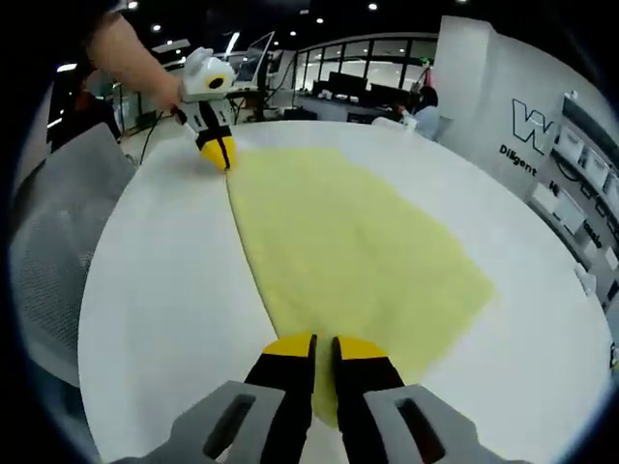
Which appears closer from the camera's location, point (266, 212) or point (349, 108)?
point (266, 212)

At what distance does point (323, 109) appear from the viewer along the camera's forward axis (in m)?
2.140

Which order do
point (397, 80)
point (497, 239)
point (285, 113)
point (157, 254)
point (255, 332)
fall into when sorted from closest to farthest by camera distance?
point (255, 332)
point (157, 254)
point (497, 239)
point (285, 113)
point (397, 80)

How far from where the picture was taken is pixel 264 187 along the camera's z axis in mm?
253

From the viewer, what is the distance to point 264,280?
0.151m

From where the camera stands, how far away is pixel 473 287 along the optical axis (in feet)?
0.549

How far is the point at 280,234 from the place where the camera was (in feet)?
0.624

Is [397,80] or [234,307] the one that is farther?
[397,80]

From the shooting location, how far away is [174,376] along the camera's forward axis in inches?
3.30

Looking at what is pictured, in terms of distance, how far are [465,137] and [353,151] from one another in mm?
2333

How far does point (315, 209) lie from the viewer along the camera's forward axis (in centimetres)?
22.6

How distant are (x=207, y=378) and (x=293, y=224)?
157 millimetres

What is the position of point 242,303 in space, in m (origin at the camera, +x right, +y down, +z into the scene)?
(-0.056, 0.044, 0.135)

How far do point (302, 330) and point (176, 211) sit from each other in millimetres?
201

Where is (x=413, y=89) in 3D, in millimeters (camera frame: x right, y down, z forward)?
(1147, -1897, 1827)

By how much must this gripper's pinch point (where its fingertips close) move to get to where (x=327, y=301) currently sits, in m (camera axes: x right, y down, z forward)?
(-0.007, -0.013, 0.017)

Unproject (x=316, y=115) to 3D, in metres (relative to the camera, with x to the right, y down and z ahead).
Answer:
(-0.053, -1.633, 2.285)

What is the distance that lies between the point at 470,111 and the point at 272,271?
8.732 ft

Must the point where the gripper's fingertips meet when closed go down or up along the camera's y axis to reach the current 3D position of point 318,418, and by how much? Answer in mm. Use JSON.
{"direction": "down", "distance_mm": 45}

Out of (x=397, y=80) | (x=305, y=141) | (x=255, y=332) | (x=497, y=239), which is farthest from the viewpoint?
(x=397, y=80)

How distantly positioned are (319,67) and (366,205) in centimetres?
637.2

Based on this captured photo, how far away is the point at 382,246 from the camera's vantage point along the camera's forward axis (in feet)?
0.633

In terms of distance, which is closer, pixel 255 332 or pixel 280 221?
pixel 255 332

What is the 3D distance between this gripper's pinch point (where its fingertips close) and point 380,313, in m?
0.034

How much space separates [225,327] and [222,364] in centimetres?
2.7

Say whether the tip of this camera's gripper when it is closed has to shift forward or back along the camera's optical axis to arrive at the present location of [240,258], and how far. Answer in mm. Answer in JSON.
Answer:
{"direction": "forward", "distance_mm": 37}

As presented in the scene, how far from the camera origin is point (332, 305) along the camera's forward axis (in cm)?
14.2
